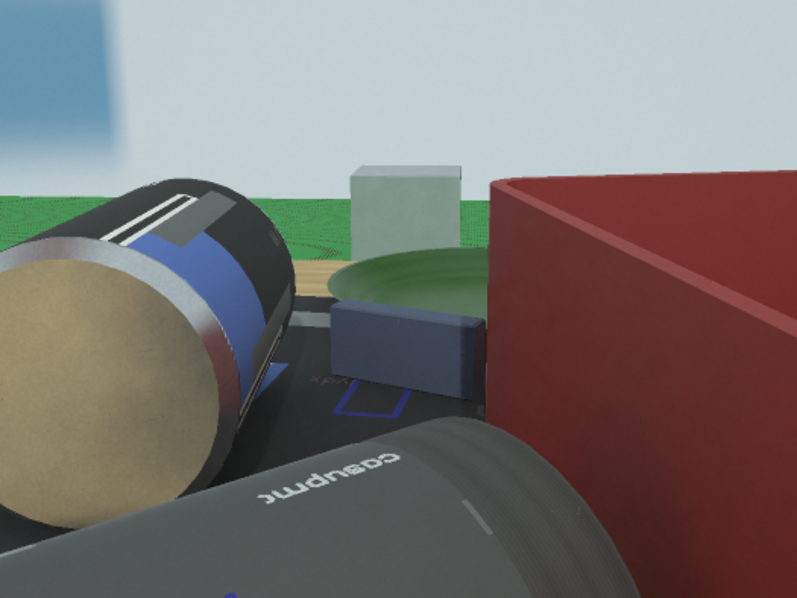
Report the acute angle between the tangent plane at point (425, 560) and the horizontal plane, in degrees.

About 26°.

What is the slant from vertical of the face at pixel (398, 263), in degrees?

About 55°.

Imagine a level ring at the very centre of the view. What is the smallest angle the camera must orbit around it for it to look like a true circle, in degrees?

About 75°.

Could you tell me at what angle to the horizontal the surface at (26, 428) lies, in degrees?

About 90°.

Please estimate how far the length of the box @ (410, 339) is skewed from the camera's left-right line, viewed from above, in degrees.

About 28°.

